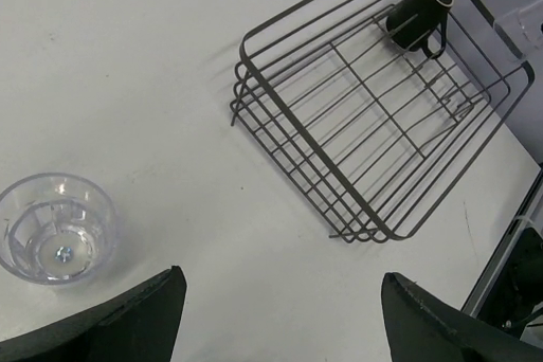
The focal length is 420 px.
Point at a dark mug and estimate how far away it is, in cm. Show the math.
Position in the image: (413, 20)
Opposite edges: (396, 5), (447, 23)
Span in the image = √((447 - 396)² + (23 - 5)²) = 54 px
Real span ≈ 7.8 cm
Distance = focal length · real span / span in the image = 420 · 7.8 / 54 = 60.7 cm
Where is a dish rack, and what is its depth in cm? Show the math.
Position in the image: (374, 126)
Opposite edges: (304, 1), (459, 178)
Span in the image = √((459 - 304)² + (178 - 1)²) = 235 px
Real span ≈ 34.5 cm
Distance = focal length · real span / span in the image = 420 · 34.5 / 235 = 61.7 cm
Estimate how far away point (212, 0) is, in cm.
51.9
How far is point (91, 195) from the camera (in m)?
0.39
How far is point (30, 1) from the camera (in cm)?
41.8
